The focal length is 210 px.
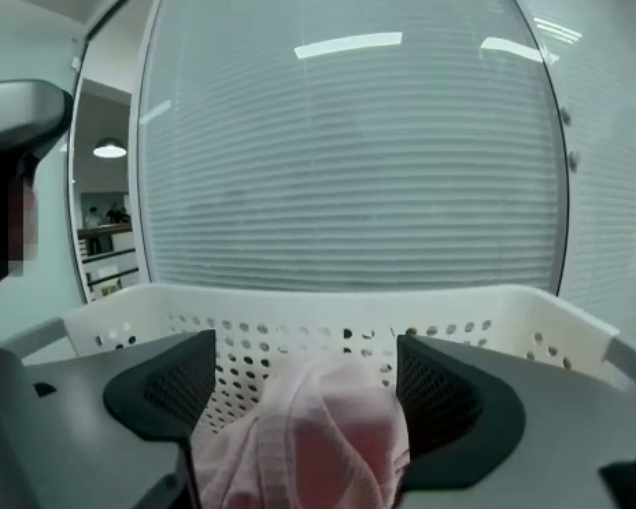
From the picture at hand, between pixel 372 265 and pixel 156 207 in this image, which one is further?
pixel 156 207

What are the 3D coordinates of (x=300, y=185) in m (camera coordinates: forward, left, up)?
(0.393, 0.033, 0.135)

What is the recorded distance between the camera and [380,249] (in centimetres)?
39.1

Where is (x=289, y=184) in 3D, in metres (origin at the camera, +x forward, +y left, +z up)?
(0.397, 0.056, 0.140)

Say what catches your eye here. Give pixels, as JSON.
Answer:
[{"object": "pink cloth", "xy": [299, 464]}]

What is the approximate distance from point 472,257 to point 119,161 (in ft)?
15.685

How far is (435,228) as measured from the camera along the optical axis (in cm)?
35.8

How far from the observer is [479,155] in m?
0.300

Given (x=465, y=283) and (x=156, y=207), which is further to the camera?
(x=156, y=207)

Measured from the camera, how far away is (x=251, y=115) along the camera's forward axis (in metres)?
0.373

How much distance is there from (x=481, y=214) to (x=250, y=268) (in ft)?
1.616

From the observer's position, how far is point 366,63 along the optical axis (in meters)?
0.298

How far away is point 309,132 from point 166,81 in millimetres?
500

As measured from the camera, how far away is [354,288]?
0.422 m

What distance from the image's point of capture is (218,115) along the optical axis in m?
0.388

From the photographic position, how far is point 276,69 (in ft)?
1.097

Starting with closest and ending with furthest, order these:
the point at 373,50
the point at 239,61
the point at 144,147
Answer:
the point at 373,50 → the point at 239,61 → the point at 144,147

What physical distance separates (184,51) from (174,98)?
0.513ft
